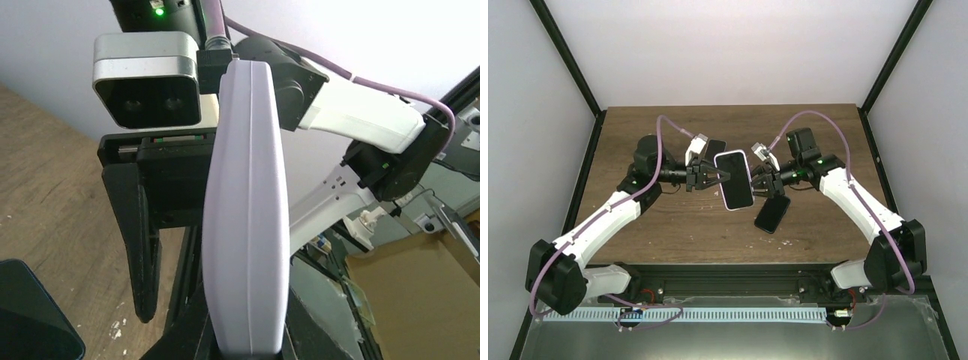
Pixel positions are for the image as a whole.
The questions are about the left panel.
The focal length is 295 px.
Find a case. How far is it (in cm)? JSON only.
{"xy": [248, 225], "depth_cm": 5.7}
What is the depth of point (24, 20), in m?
0.586
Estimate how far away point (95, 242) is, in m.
0.469
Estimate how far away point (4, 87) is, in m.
0.586
